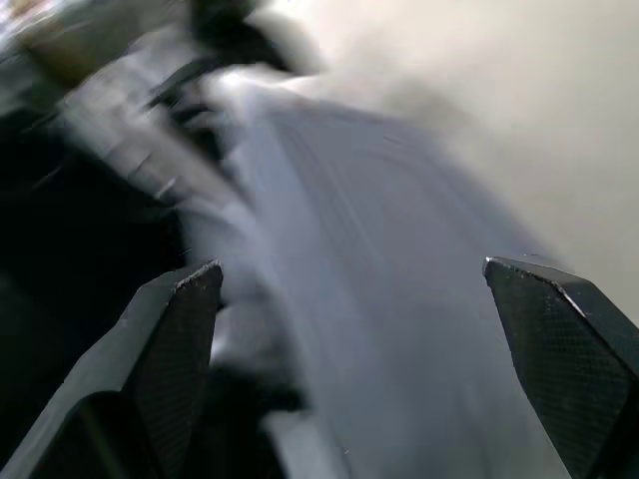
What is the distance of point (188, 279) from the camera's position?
7.9 cm

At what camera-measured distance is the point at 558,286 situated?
2.82 inches

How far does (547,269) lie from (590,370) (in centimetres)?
2.5

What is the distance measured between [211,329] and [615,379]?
7.8 centimetres

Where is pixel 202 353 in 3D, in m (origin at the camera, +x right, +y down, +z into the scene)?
(-0.026, 0.025, 0.083)

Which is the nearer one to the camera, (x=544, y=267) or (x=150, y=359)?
(x=150, y=359)

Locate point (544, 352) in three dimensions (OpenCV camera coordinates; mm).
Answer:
(44, 22, 75)

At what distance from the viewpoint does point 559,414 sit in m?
0.070

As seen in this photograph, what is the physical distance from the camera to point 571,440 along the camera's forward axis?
0.221 feet

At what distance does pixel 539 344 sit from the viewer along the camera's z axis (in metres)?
0.077

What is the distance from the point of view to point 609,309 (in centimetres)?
6.6

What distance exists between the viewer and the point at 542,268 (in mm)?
83

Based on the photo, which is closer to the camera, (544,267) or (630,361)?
(630,361)

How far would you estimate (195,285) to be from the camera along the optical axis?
0.081 metres

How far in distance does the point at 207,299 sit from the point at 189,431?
2.8 centimetres

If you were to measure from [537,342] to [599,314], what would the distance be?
15mm

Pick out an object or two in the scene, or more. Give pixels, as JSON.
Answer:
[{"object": "lid", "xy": [339, 250]}]

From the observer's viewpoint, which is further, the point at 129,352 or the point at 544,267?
the point at 544,267
